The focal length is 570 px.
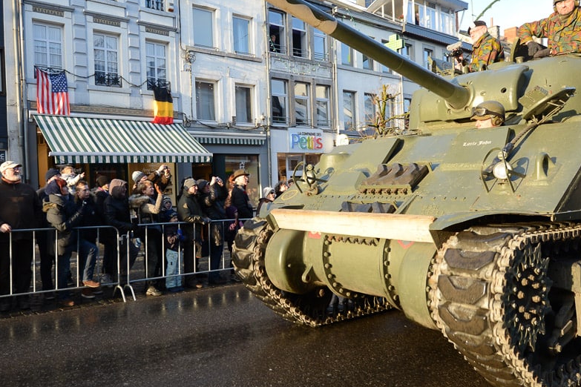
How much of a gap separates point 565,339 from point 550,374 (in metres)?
0.35

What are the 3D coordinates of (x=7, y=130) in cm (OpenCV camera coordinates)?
(-780, -172, 1526)

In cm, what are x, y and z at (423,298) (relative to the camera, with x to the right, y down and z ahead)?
(88, 70, 391)

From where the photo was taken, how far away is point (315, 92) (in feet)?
81.0

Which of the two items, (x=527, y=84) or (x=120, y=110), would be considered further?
(x=120, y=110)

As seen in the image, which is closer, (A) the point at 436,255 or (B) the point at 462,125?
(A) the point at 436,255

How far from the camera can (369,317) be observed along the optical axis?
20.1 feet

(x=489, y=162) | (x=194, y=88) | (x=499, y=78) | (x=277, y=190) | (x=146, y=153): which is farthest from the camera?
(x=194, y=88)

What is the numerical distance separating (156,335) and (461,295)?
10.3 ft

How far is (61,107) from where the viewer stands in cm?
1578

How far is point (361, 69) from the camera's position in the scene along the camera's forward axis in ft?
87.4

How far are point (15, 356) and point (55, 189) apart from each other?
3256 millimetres

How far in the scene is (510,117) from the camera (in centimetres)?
538

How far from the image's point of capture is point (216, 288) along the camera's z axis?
813 cm

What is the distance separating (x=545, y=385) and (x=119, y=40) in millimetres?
16809

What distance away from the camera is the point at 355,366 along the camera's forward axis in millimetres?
4517

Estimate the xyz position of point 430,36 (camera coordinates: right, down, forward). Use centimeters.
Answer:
(716, -807, 3001)

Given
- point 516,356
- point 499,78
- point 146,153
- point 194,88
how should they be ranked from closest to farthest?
point 516,356, point 499,78, point 146,153, point 194,88

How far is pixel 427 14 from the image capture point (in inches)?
1230

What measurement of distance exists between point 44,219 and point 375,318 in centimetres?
448

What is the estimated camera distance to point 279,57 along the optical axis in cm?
2308

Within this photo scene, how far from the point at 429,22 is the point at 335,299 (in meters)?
27.7
